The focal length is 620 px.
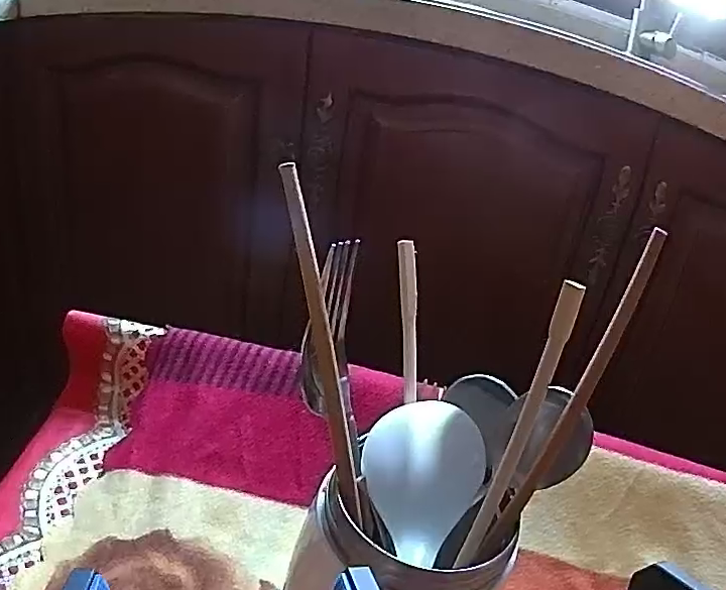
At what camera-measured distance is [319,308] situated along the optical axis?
0.227 m

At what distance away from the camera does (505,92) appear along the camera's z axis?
0.676 meters

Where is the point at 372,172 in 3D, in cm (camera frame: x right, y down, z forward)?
(1.5, -14.8, 74.8)

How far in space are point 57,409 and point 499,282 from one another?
550 millimetres

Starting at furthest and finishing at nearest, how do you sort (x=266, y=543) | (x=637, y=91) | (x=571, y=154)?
(x=571, y=154), (x=637, y=91), (x=266, y=543)

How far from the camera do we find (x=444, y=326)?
82.1cm

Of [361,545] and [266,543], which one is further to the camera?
[266,543]

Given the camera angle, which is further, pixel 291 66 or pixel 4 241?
pixel 4 241

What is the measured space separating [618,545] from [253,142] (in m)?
0.601

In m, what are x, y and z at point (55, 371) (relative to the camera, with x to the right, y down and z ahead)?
(-0.511, 0.117, 0.945)

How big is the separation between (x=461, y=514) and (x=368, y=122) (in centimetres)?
55.3

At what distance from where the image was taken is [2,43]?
69.5 centimetres

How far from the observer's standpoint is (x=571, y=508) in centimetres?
38.7

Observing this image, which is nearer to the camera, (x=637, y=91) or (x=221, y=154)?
(x=637, y=91)

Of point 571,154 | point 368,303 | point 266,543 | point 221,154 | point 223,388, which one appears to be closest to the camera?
point 266,543

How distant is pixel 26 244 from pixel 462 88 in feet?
2.201

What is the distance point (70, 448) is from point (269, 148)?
0.474 meters

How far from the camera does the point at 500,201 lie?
73.7cm

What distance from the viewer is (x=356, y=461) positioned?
25.1cm

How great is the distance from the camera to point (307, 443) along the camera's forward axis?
15.41 inches

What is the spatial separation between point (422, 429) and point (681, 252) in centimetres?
60.1

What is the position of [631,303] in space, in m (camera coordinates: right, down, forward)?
(0.101, -0.001, 0.219)

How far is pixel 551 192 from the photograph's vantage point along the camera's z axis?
0.719 metres
